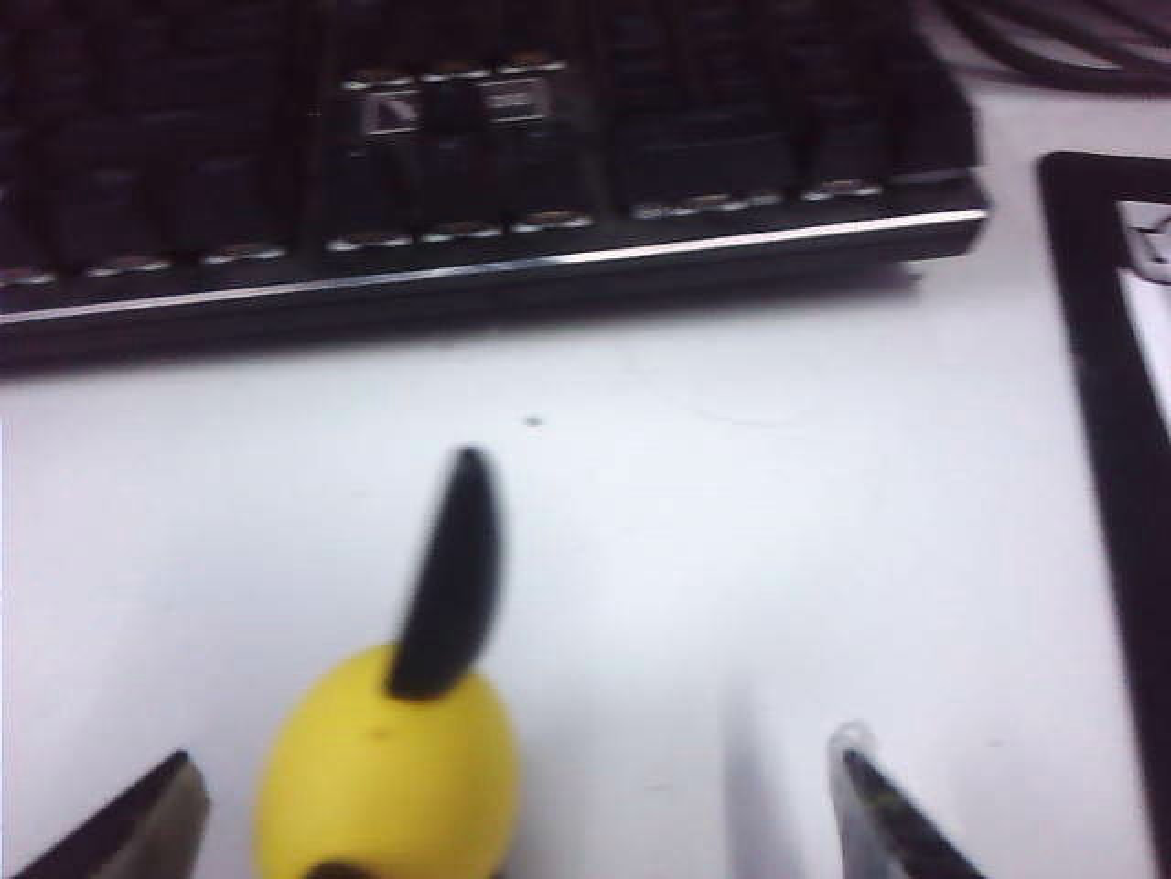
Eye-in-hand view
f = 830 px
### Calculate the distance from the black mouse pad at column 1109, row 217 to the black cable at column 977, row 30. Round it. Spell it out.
Nine centimetres

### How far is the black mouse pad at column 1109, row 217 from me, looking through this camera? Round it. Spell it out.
Twenty-two centimetres

